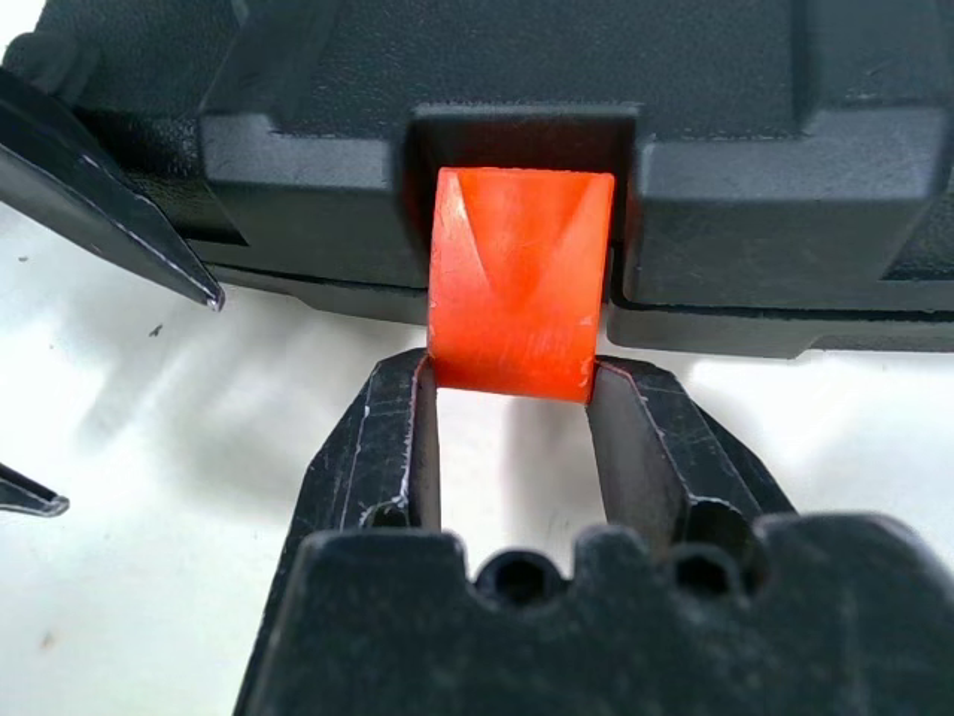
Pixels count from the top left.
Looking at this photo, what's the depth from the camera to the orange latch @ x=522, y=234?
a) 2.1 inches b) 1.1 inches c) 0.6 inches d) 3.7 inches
d) 3.7 inches

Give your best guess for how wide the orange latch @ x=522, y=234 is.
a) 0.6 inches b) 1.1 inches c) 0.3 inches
b) 1.1 inches

